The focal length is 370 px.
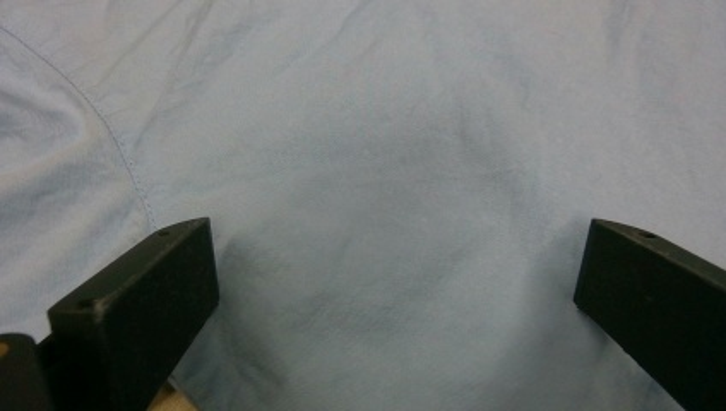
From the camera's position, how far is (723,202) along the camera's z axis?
12.1 cm

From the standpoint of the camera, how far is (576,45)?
5.47 inches
